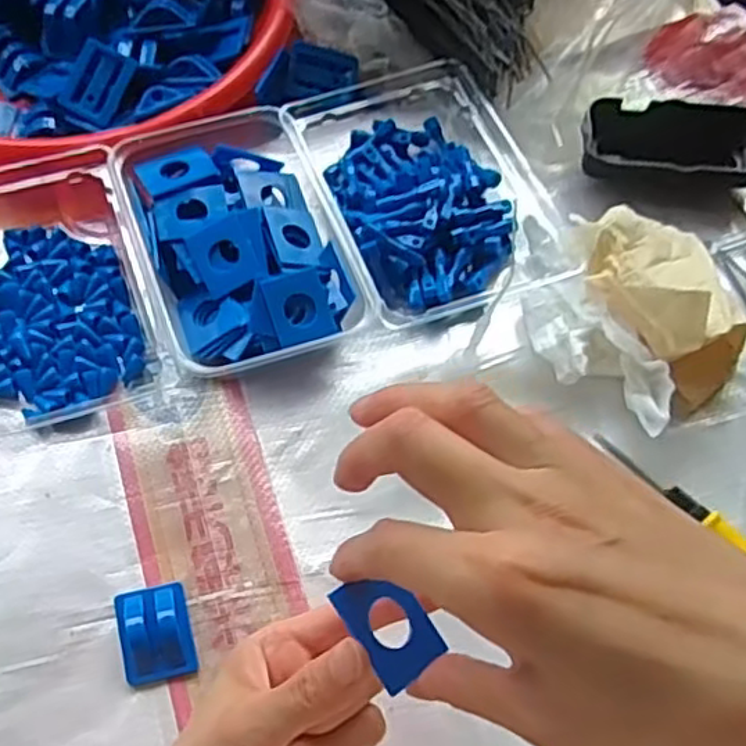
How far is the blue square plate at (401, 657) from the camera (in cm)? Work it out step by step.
Opposite edges: (345, 583), (410, 687)
Real span ≈ 4.3 cm
Apparent span = √((410 − 345)² + (687 − 583)²) = 123 px
Focal length ≈ 810 px
Distance from the camera = focal length × real span / apparent span = 810 × 4.3 / 123 = 28.3 cm
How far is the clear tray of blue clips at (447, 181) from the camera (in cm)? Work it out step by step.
Opposite edges: (378, 78), (486, 307)
Real span ≈ 15.0 cm
Apparent span = √((486 − 378)² + (307 − 78)²) = 253 px
Distance from the camera = focal length × real span / apparent span = 810 × 15.0 / 253 = 48.0 cm
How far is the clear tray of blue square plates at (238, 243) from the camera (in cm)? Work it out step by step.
Opposite edges: (199, 123), (275, 363)
Real span ≈ 14.1 cm
Apparent span = √((275 − 199)² + (363 − 123)²) = 252 px
Distance from the camera = focal length × real span / apparent span = 810 × 14.1 / 252 = 45.3 cm
